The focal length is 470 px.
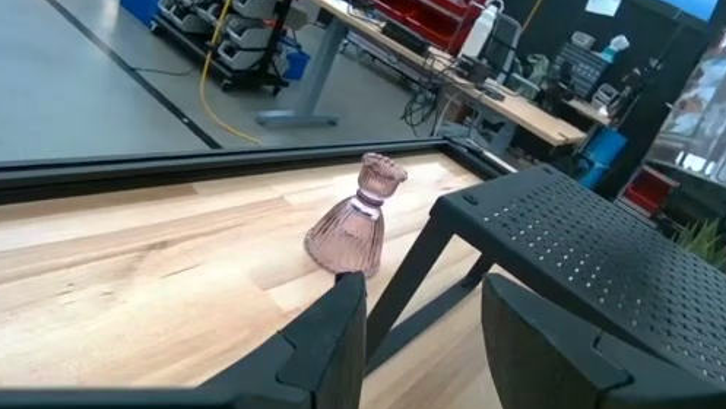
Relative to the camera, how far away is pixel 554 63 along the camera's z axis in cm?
377.3

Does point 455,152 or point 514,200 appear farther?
point 455,152

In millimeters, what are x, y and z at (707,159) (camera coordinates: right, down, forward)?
(199, -26, 263)

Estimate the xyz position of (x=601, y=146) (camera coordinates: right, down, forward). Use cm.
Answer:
(181.1, -43.8, 351.6)

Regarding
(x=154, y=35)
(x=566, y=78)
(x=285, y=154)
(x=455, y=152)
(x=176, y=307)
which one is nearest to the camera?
(x=176, y=307)

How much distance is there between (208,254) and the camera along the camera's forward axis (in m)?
0.34

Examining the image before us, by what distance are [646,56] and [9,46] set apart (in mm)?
4226

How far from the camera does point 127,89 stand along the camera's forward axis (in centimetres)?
254.8

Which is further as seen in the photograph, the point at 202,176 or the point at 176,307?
the point at 202,176

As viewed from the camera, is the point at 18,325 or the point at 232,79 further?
the point at 232,79

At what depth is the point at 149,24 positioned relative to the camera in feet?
11.47

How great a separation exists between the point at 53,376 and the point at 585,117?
3.70 metres

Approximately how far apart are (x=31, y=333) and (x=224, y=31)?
307.2 centimetres

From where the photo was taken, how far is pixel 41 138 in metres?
1.88

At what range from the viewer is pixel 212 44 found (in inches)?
119.41

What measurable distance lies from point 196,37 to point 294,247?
129.19 inches

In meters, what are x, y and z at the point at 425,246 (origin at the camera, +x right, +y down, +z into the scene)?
(0.032, 0.021, 0.242)

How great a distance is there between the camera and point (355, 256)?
390mm

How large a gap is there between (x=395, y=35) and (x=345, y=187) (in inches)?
84.47

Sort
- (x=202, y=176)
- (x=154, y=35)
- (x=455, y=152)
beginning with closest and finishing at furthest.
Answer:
(x=202, y=176)
(x=455, y=152)
(x=154, y=35)

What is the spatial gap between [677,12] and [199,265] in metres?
4.37

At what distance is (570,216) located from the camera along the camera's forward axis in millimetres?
297

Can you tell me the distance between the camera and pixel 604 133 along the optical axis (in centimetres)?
352.6
